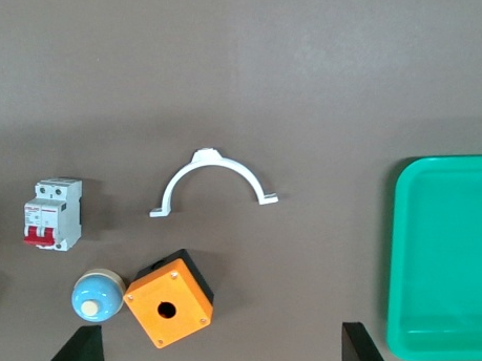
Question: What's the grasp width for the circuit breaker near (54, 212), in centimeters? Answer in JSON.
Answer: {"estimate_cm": 6}

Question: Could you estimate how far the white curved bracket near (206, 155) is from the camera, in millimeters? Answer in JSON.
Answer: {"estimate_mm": 465}

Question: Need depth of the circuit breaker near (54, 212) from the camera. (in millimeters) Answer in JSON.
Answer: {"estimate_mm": 430}

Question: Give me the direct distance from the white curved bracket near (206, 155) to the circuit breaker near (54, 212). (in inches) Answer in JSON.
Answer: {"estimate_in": 7}

